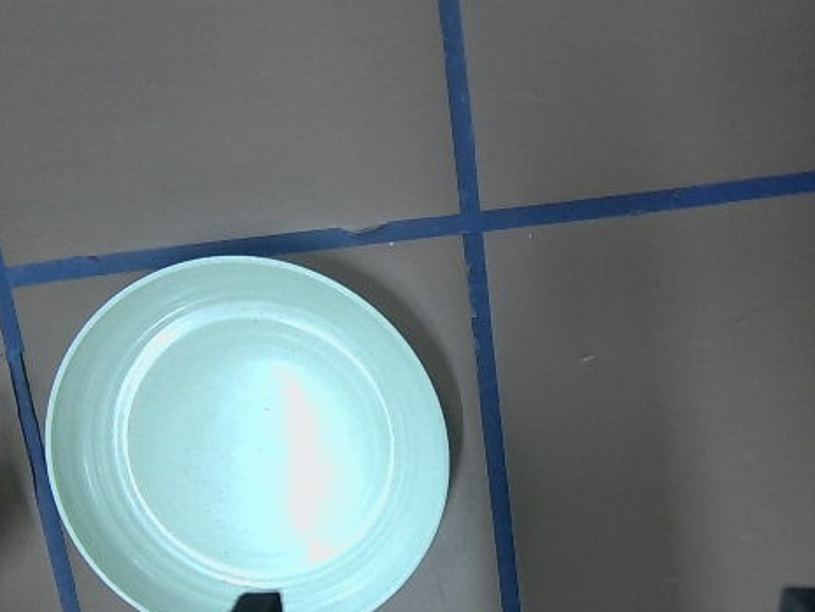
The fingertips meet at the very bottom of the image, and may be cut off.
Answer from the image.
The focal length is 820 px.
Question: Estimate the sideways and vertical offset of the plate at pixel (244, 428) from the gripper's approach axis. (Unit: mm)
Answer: left: 133 / down: 26

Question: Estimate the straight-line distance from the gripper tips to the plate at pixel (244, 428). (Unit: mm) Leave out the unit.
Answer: 292

